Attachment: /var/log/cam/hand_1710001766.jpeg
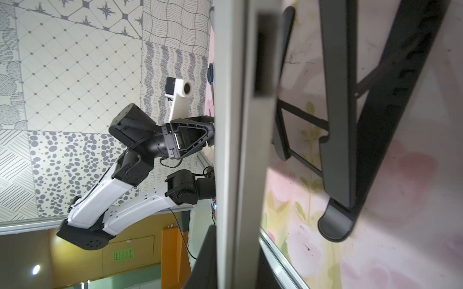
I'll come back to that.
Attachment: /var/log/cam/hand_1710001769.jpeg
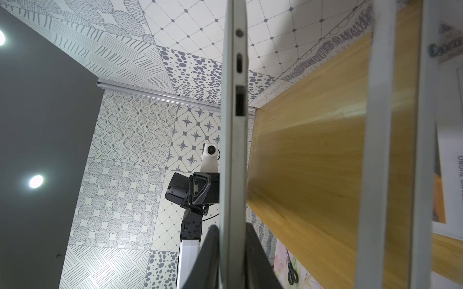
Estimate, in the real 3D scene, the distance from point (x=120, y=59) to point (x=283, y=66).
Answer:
50.9 centimetres
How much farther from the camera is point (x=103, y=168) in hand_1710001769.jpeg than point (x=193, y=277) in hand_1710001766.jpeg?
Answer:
67.1 centimetres
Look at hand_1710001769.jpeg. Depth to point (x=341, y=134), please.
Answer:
13.9 centimetres
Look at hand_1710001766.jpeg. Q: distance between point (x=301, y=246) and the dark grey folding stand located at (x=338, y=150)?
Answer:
17.3 centimetres
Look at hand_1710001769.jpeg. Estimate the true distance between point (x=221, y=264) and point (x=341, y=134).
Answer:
13.4 centimetres
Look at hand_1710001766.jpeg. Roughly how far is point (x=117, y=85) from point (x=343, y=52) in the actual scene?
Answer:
74.3 centimetres
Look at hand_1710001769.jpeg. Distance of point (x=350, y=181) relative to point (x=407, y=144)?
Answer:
4.2 centimetres
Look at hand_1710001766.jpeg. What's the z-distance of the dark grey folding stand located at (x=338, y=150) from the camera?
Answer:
13.1 centimetres
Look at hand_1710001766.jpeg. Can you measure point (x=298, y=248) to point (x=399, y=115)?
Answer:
20.0 centimetres
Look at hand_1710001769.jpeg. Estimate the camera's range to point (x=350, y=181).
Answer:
12.5 centimetres
